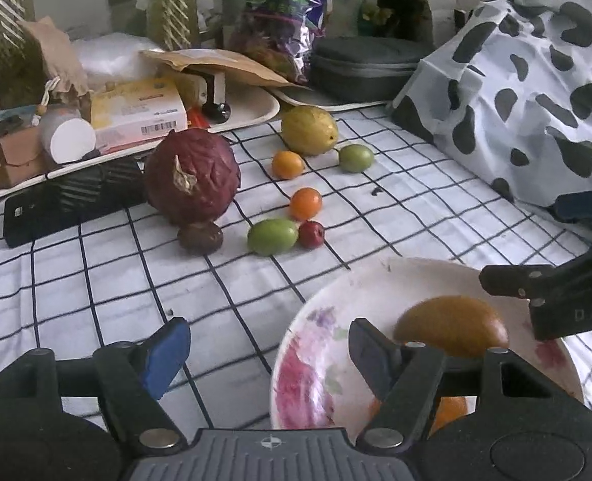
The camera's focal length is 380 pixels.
does the point at 395,45 sit closer to the lens than the point at 61,133 does
Answer yes or no.
=> no
Which has the larger distance to the camera, the point at 436,443 or the point at 357,262?
=> the point at 357,262
the camera and the point at 355,222 less than 15 cm apart? Answer yes or no.
=> no
